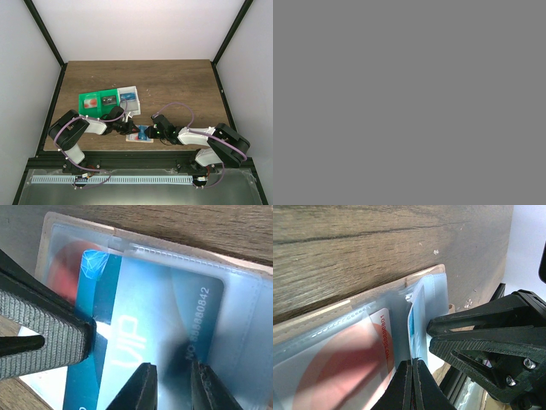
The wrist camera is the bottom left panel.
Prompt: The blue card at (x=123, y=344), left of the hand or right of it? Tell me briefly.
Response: For the blue card at (x=123, y=344), it's left.

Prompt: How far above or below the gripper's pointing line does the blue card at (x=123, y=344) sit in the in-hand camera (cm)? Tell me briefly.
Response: Estimate: 0.4 centimetres up.

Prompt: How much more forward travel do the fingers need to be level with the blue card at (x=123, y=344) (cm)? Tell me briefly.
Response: About 1.4 centimetres along the axis.

